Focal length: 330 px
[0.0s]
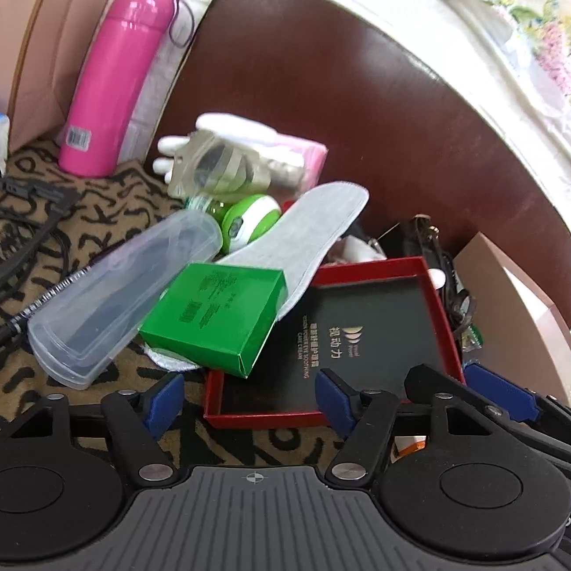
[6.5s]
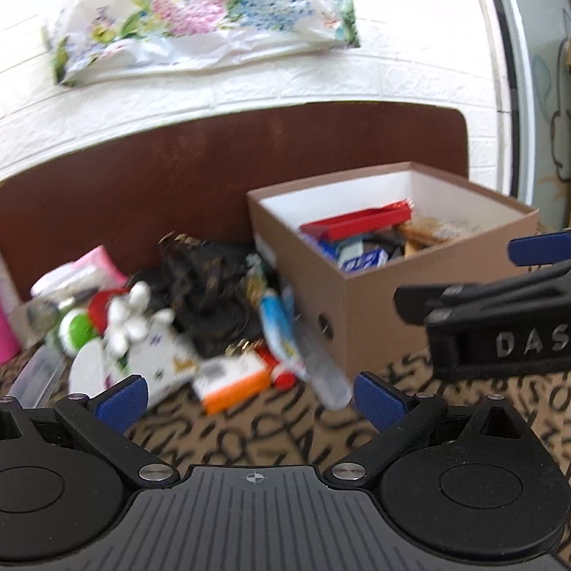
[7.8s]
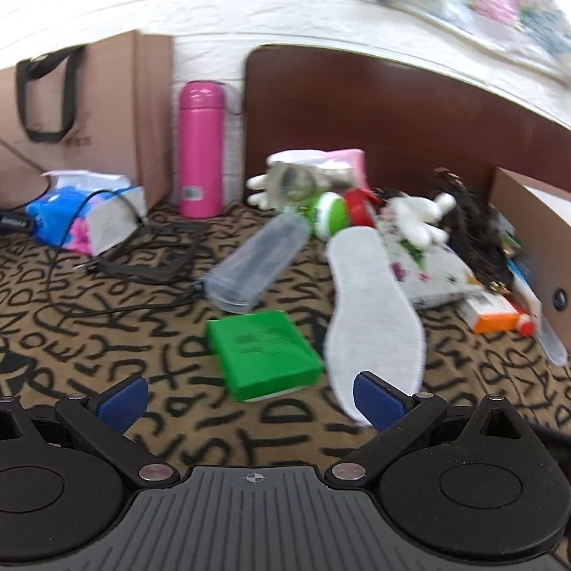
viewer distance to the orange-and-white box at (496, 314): 25.4 cm.
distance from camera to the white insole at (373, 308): 25.7 cm.
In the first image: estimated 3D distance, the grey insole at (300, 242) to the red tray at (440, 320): 11.1 cm.
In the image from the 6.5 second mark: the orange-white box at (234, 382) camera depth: 28.6 cm.
